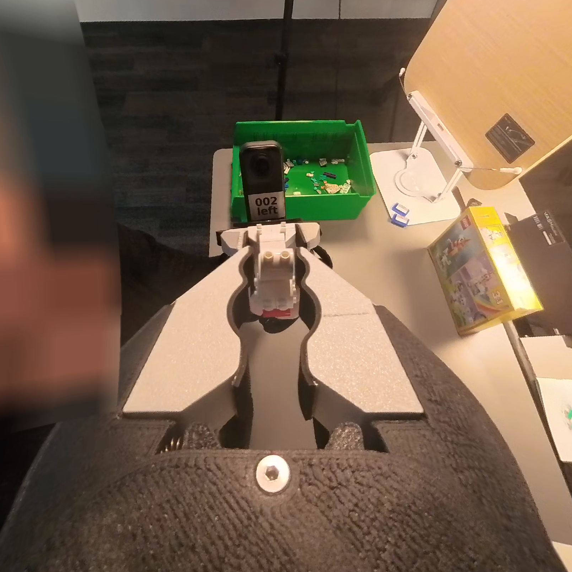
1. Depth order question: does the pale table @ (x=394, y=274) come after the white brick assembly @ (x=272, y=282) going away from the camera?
Yes
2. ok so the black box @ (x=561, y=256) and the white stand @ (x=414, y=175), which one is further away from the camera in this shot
The white stand
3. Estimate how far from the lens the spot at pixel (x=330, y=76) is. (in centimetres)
204.2 centimetres
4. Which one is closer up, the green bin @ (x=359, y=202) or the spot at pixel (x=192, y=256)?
The spot at pixel (x=192, y=256)
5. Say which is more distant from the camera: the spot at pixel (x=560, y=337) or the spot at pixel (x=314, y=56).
The spot at pixel (x=314, y=56)
